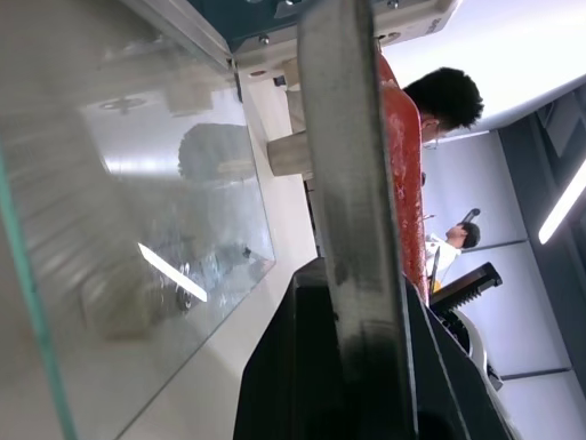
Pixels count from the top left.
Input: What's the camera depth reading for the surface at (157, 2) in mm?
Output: 203
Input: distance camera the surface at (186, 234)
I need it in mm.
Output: 213
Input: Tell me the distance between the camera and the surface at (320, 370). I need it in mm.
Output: 62
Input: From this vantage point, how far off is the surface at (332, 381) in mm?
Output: 61
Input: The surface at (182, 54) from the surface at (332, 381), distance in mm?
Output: 227
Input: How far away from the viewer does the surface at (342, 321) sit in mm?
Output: 59
